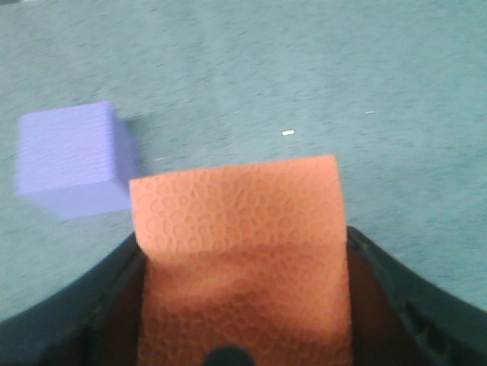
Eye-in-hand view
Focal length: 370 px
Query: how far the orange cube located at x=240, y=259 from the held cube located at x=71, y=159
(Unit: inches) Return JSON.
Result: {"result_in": 7.3}
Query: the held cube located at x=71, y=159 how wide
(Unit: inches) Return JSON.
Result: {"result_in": 3.4}
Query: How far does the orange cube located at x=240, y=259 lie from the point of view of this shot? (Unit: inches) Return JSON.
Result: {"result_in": 3.9}
